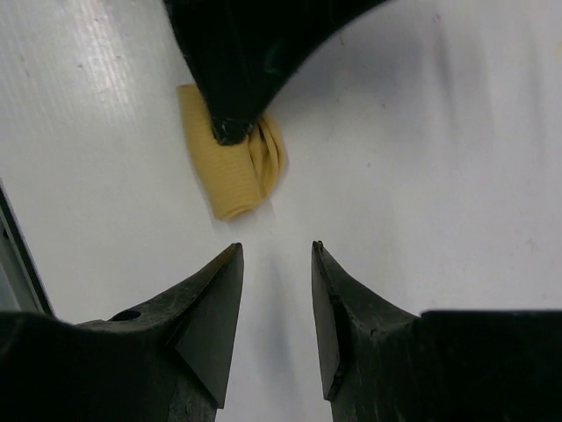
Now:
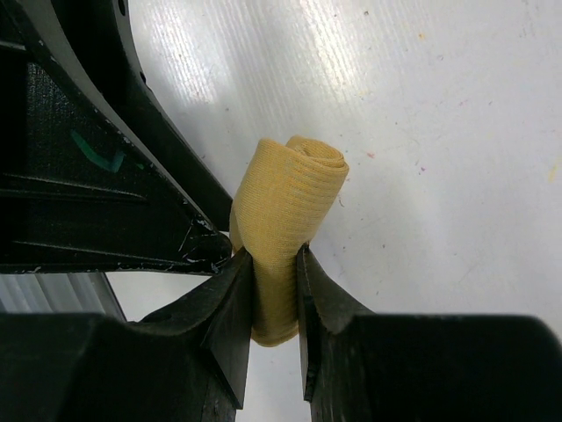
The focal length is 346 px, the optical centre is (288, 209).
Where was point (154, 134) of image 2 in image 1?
moved
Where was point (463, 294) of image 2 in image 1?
[459, 176]
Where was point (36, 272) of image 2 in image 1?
moved
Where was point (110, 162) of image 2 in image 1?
moved
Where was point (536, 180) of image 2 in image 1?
[544, 54]
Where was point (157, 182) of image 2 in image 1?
moved
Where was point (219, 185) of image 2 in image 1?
moved
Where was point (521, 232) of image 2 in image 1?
[522, 112]
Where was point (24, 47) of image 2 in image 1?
out of view
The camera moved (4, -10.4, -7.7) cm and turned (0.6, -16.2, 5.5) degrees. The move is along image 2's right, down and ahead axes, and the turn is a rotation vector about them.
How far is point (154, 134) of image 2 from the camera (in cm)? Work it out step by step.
In image 1: it moved, so can't triangulate
Estimated depth ~ 15.4 cm
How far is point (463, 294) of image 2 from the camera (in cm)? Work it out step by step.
In image 1: (459, 176)
Lens distortion: small
Without the rotation = (459, 176) rotated by (-0.6, 16.2, -5.5) degrees = (599, 148)
Parallax in y = 148 - 294 = -146 px
Pixels from centre = 148 - 209 = -61 px
Depth = (focal length * move down - pixels from centre * move ahead) / parallax = (346 * (-10.4) - (-61) * (-7.7)) / (-146) = (-3598.4 - 469.7) / (-146) = -4068.1 / (-146) = 27.9 cm
